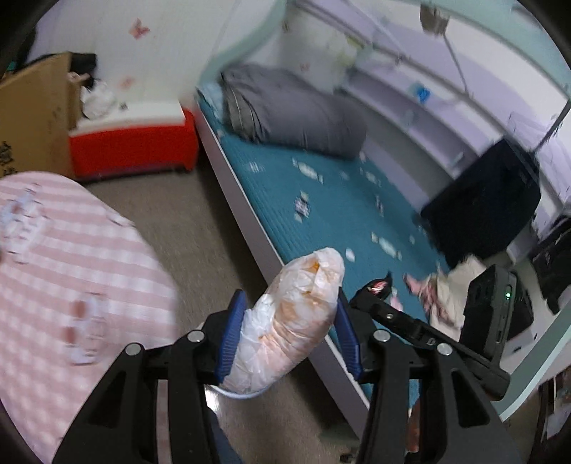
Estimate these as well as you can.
### Give the depth of point x=344, y=412 relative to the camera. (Unit: centimeters) Return JSON.
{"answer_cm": 50.5}

### From this vantage point, how far off is point x=216, y=212? (Unit: centimeters) Return JSON.
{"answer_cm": 118.8}

### Depth estimate for point x=367, y=230, please. (Unit: centimeters) Return JSON.
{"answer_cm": 90.0}

### Work out how far point x=150, y=339 is from the camera's viewpoint. (Unit: centimeters) Return JSON.
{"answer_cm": 13.2}

### how far point x=344, y=412 from point x=186, y=122
(Unit: centimeters) Return JSON.
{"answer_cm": 150.1}

### Depth to point x=114, y=169, please. (Unit: centimeters) Return JSON.
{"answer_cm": 90.5}

### How far away does point x=186, y=122 sit from the point where this was shot? (Unit: centimeters) Return JSON.
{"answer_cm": 102.1}

